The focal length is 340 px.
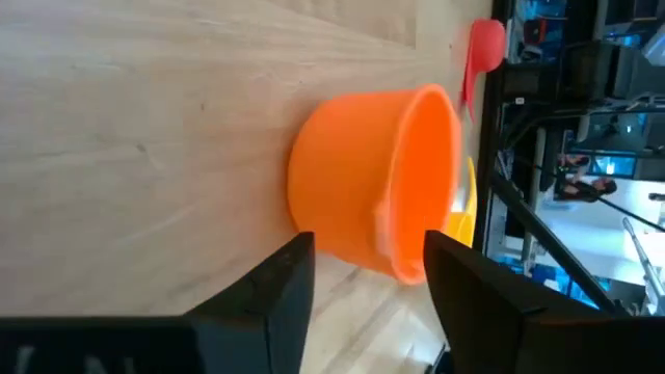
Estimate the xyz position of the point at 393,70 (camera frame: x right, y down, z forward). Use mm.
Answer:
(38, -79, 222)

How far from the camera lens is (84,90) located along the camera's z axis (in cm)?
8.1

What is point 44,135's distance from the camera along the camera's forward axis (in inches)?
2.99

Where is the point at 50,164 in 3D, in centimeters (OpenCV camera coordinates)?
(-6.6, -0.6, 7.8)

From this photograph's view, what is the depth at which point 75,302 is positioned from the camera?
0.282ft

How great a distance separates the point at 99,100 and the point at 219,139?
3.8cm

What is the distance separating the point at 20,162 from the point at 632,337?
0.367 feet

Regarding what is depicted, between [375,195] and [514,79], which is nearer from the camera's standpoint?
[375,195]

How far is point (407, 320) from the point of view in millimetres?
328

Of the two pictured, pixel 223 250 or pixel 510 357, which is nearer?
pixel 510 357

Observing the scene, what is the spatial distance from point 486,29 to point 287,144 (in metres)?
0.335

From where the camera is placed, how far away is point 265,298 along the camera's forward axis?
0.063 metres

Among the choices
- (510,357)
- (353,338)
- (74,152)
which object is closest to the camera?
(510,357)

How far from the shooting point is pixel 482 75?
45.6cm

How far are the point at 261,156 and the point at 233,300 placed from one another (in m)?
0.080

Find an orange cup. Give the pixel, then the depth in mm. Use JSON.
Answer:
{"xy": [344, 223], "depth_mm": 125}

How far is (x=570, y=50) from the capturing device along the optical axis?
431mm

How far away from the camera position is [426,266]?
9.9 cm
